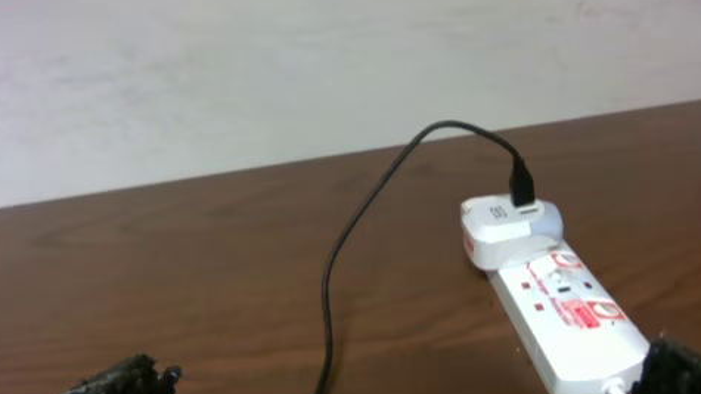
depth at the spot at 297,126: 60.9 cm.
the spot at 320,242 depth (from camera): 45.5 cm.
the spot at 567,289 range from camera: 30.6 cm.
